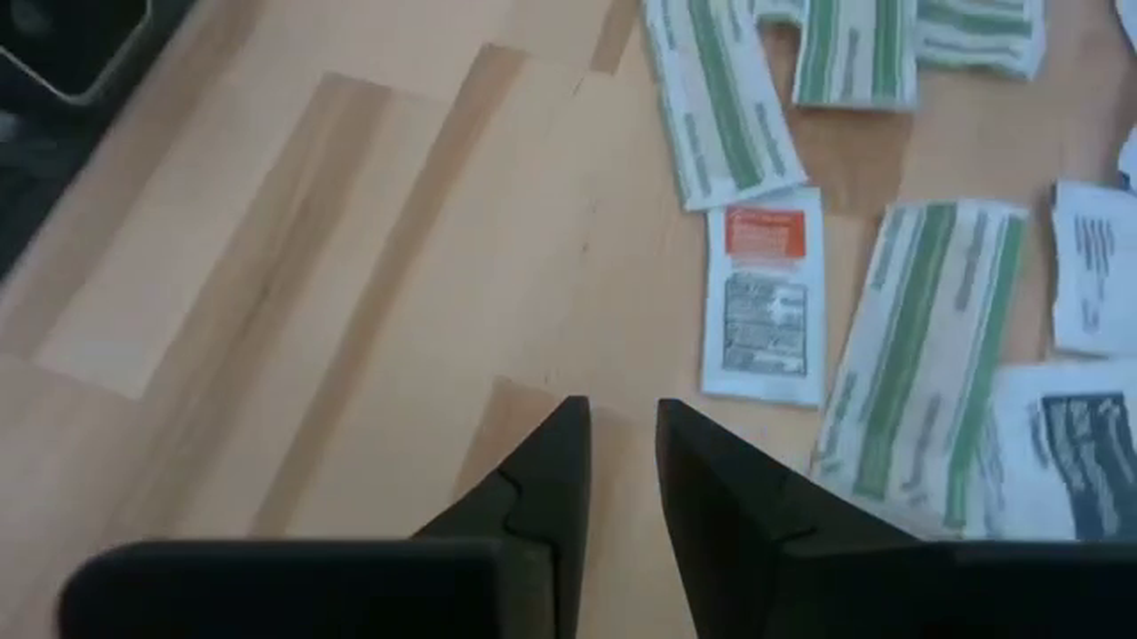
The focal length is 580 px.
Centring the orange-red label horizontally in the frame: does it need to travel right or left?

Left.

quick one: in the image, would the orange-red label go down or up to get to the narrow green-white strip packet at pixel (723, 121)?

Up.

